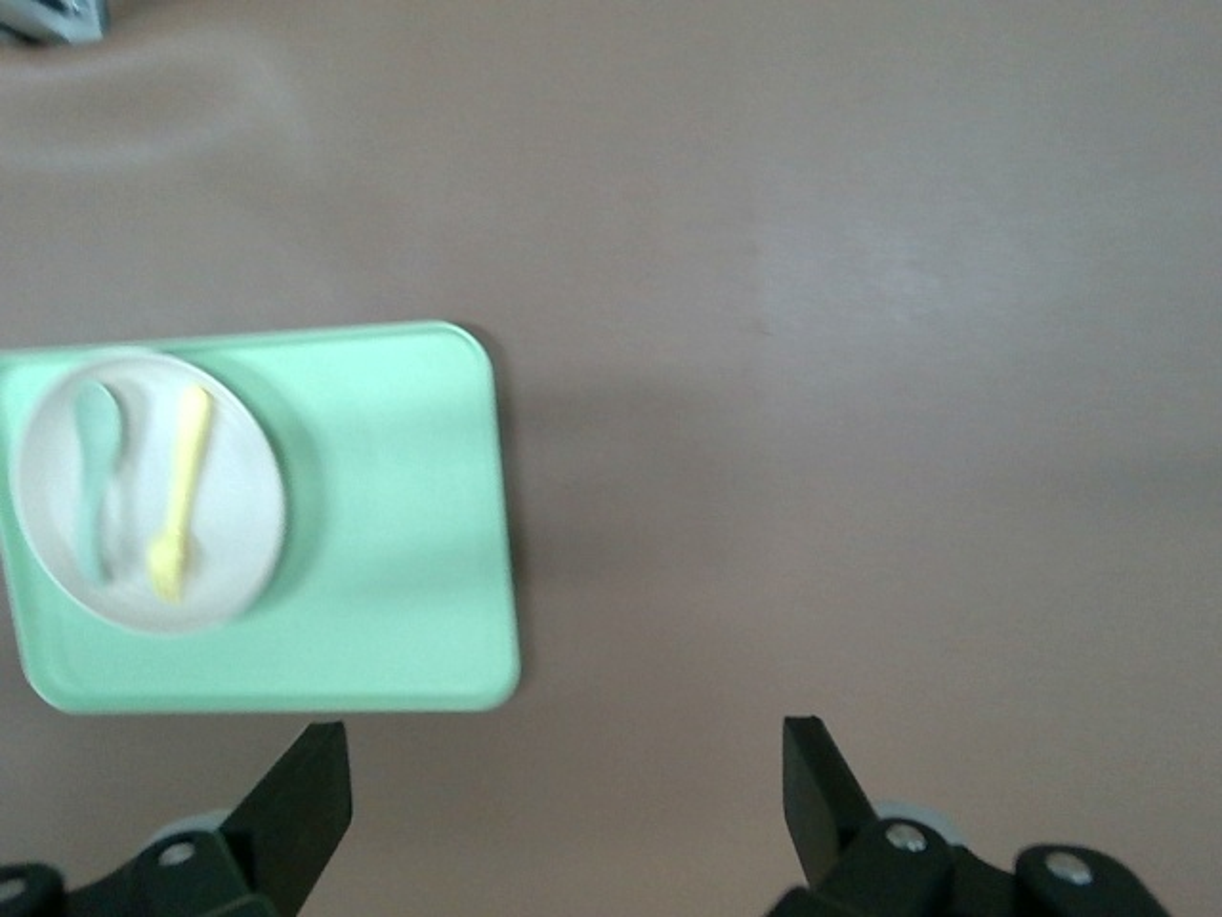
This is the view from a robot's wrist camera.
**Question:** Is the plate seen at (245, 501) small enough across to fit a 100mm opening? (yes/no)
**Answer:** no

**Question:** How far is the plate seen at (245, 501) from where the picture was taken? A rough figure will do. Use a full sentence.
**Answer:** The plate seen at (245, 501) appears at a camera distance of 51cm.

